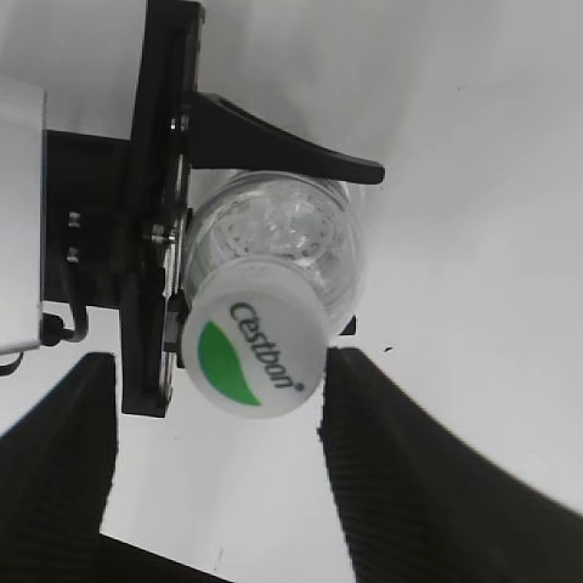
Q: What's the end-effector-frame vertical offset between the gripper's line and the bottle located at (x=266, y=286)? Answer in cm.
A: 2 centimetres up
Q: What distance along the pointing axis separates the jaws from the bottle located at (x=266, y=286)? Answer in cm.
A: About 1 centimetre
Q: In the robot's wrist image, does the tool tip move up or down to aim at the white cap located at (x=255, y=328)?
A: Up
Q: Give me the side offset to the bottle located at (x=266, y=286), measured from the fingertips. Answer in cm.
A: 1 centimetre right
